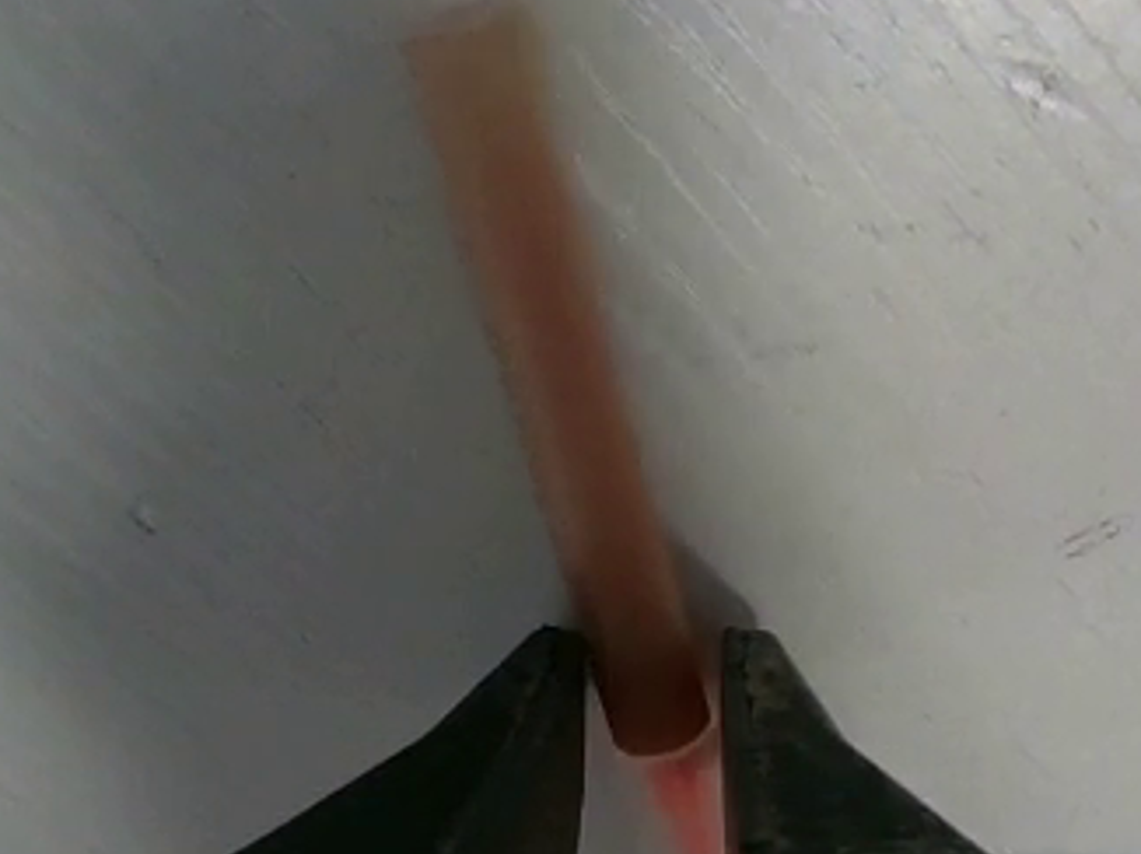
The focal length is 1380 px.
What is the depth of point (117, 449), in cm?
13.6
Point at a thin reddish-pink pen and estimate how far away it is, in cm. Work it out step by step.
Location: (544, 316)
Endpoints: (535, 477), (639, 448)
Size in the image = sqrt((639 - 535)**2 + (477 - 448)**2) = 108 px
Actual size ~ 1.1 cm
Depth = focal length * actual size / size in the image = 1380 * 1.1 / 108 = 14.1 cm
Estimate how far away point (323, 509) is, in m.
0.140
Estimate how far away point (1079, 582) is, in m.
0.151
